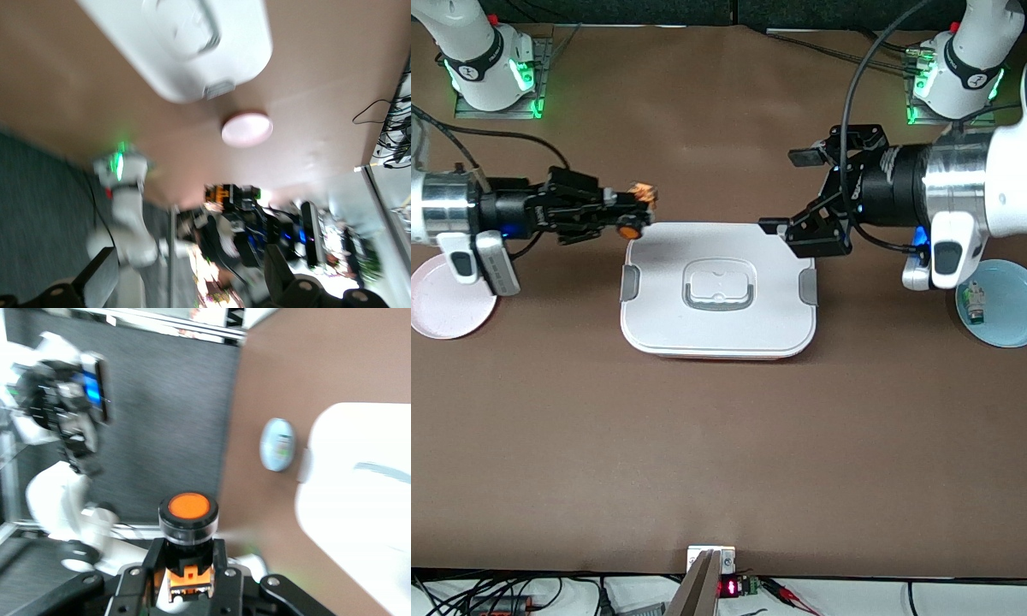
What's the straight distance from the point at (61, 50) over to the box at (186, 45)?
351 mm
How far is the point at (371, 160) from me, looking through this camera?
1261 mm
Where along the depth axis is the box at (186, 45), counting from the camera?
424 mm
